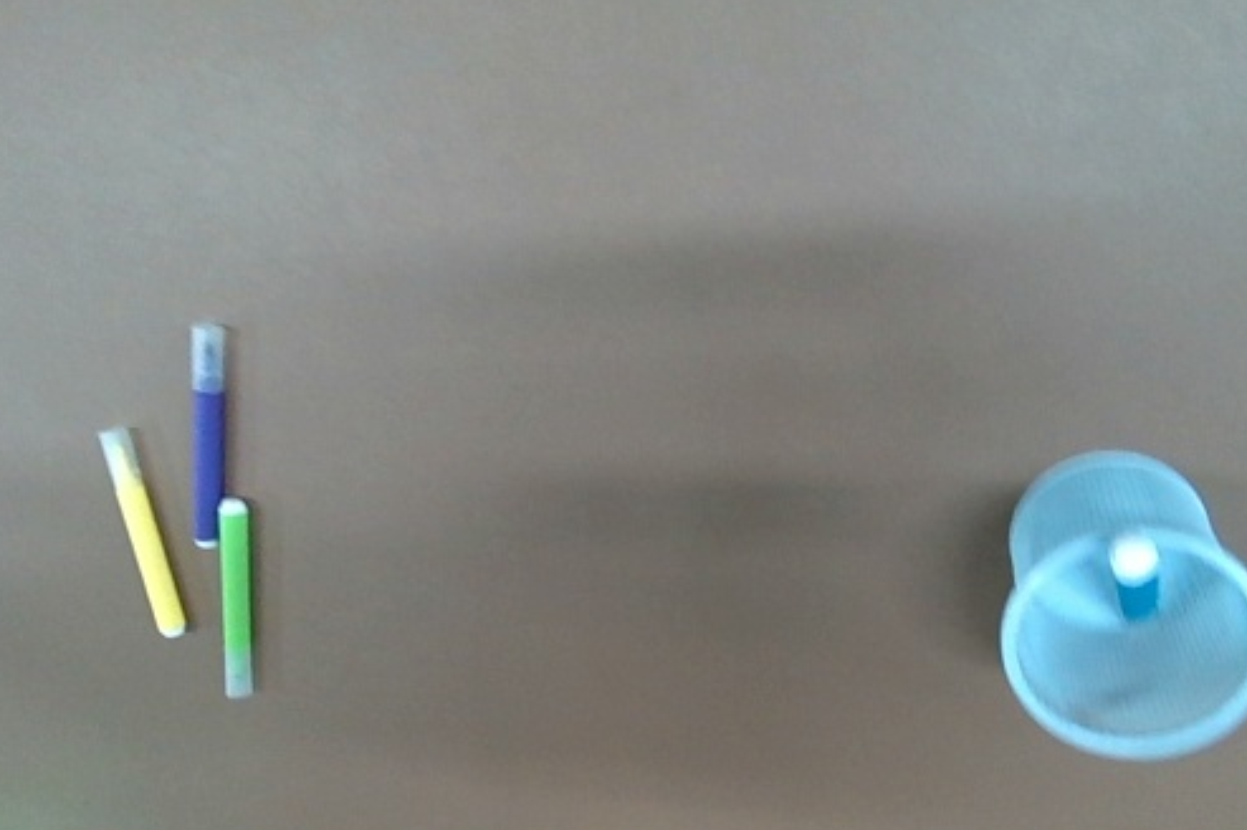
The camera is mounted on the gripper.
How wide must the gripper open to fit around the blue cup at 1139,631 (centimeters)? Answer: Roughly 9 centimeters.
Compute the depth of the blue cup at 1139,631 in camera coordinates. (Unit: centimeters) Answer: Roughly 42 centimeters.
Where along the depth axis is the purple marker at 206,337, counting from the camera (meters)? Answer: Roughly 0.53 meters.
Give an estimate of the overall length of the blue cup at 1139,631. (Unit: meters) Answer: Roughly 0.13 meters.
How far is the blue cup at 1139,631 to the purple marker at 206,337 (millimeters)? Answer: Roughly 490 millimeters.
